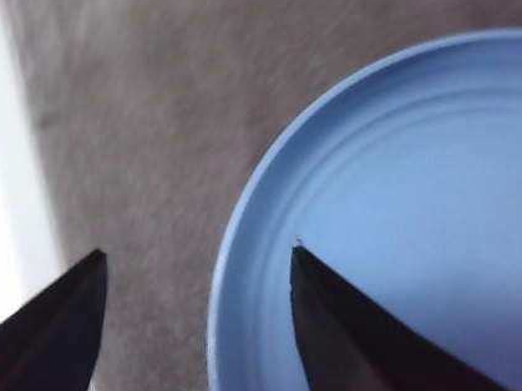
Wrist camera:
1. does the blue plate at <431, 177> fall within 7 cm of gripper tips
Nope
